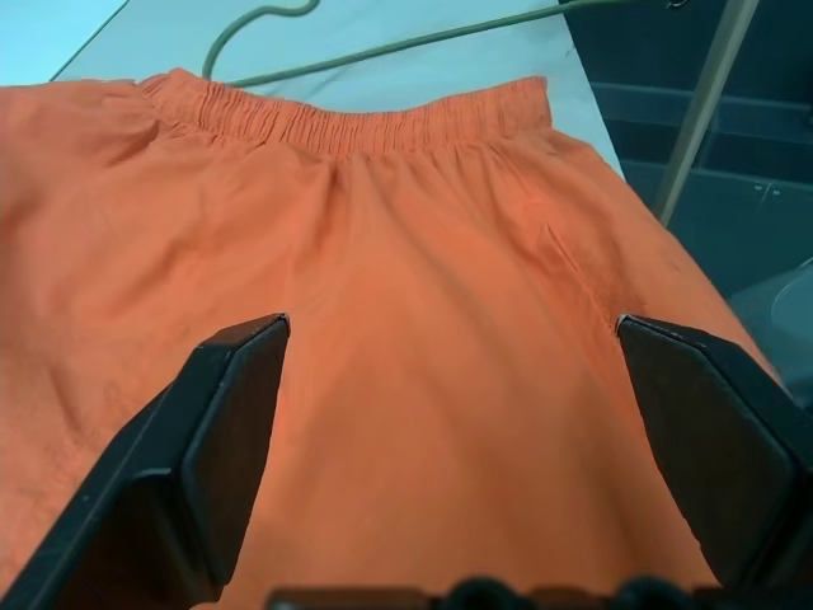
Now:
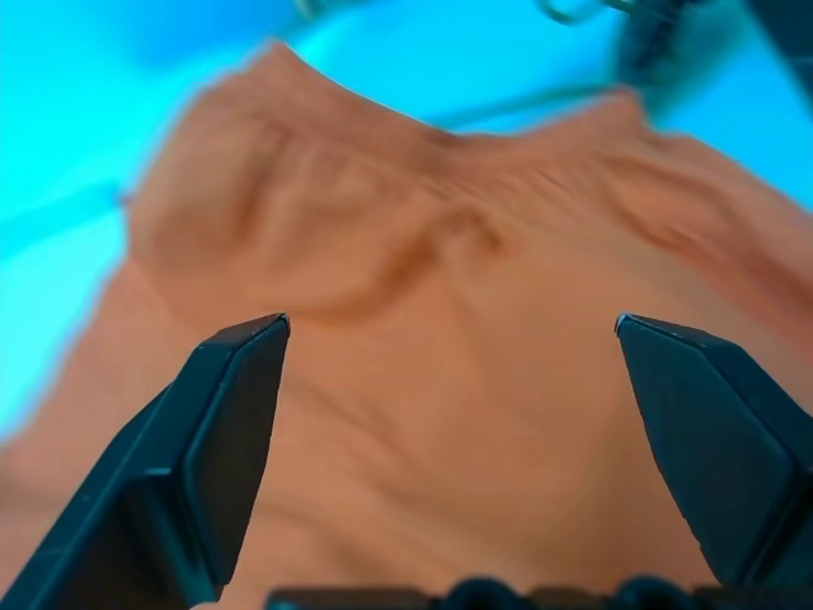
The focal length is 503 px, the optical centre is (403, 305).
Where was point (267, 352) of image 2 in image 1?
on the gripper
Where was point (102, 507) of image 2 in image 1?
on the gripper
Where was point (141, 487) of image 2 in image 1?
on the gripper
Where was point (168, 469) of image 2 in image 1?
on the gripper
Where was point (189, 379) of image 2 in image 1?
on the gripper
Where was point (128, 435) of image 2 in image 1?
on the gripper
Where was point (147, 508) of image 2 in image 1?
on the gripper
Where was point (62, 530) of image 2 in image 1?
on the gripper
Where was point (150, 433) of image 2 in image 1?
on the gripper
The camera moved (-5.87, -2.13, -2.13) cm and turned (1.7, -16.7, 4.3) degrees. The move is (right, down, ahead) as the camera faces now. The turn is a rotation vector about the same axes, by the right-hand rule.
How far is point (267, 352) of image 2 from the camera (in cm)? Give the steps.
Match in image 1: it moves with the camera, so can't triangulate
Estimated depth ≈ 9.1 cm
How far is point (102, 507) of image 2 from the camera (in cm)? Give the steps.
Match in image 1: it moves with the camera, so can't triangulate
Estimated depth ≈ 5.6 cm
